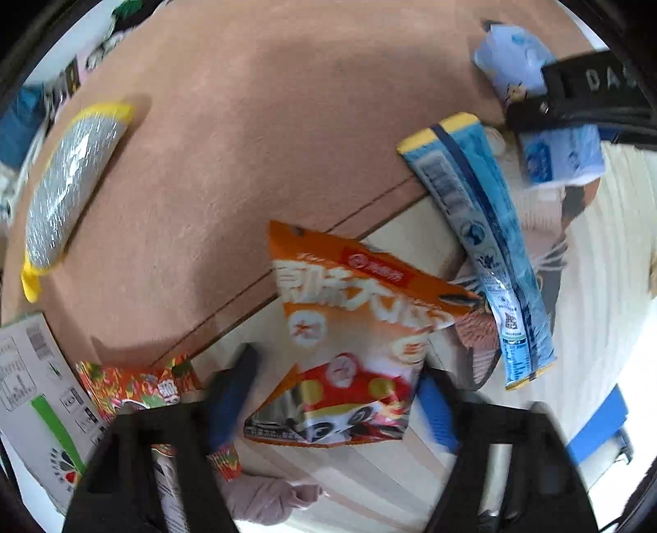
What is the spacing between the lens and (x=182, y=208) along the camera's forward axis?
9.7cm

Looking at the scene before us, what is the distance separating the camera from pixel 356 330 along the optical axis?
0.074 metres

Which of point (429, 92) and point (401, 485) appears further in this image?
point (401, 485)

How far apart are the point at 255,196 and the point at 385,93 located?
0.076 m

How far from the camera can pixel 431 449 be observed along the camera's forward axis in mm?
139

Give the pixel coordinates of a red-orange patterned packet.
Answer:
[136, 386]

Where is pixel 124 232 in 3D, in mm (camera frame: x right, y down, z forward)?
(-106, -24, 96)

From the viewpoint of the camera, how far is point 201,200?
9.7 cm

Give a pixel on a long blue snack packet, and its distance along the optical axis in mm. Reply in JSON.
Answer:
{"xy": [485, 242], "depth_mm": 95}

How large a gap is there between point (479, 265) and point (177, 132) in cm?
15.5

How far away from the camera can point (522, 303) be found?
96 mm

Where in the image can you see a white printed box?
(37,394)

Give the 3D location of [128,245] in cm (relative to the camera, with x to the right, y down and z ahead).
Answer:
(-10.3, -1.7, 9.7)

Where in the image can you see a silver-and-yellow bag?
[70,185]

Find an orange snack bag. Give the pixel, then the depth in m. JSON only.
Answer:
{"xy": [349, 340], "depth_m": 0.074}

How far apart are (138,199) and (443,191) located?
0.468 feet

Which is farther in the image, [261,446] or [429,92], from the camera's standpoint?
[261,446]

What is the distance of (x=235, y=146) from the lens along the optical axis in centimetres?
9.3

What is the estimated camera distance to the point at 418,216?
0.343 feet

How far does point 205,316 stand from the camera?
0.354ft

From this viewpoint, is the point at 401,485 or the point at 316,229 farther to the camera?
the point at 401,485

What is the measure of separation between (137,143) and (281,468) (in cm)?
21.6
